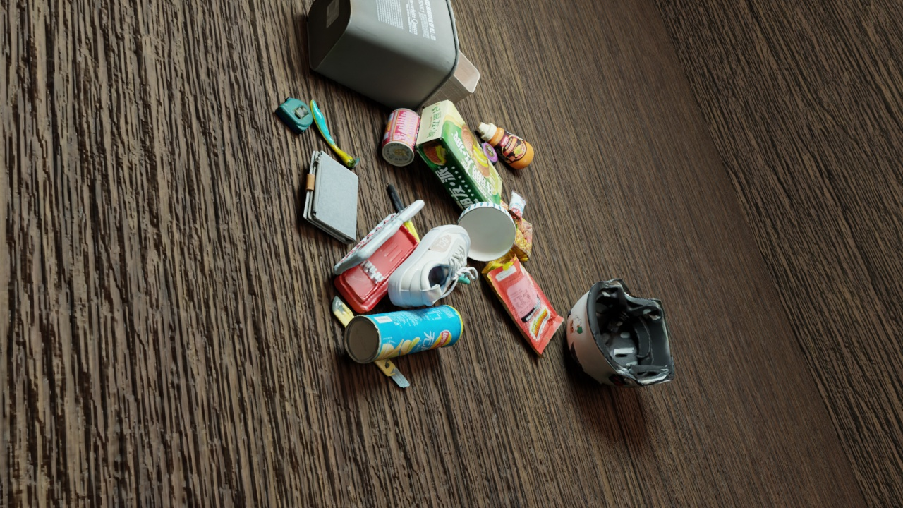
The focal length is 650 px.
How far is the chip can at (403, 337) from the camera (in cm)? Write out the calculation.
Opposite edges: (343, 341), (462, 327)
Actual size across the line of sight ~ 18.6 cm
Size in the image = sqrt((462 - 343)**2 + (341 - 327)**2) = 120 px
Distance = focal length * actual size / size in the image = 650 * 18.6 / 120 = 100.8 cm
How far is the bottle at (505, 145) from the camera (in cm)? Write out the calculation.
Opposite edges: (480, 123), (530, 162)
Actual size across the line of sight ~ 14.8 cm
Size in the image = sqrt((530 - 480)**2 + (162 - 123)**2) = 63 px
Distance = focal length * actual size / size in the image = 650 * 14.8 / 63 = 152.7 cm
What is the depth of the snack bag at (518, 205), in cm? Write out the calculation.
Opposite edges: (519, 194), (515, 218)
Actual size across the line of sight ~ 5.2 cm
Size in the image = sqrt((519 - 515)**2 + (218 - 194)**2) = 24 px
Distance = focal length * actual size / size in the image = 650 * 5.2 / 24 = 140.8 cm
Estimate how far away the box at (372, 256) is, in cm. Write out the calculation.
Opposite edges: (337, 289), (424, 202)
Actual size across the line of sight ~ 19.9 cm
Size in the image = sqrt((424 - 337)**2 + (289 - 202)**2) = 123 px
Distance = focal length * actual size / size in the image = 650 * 19.9 / 123 = 105.2 cm
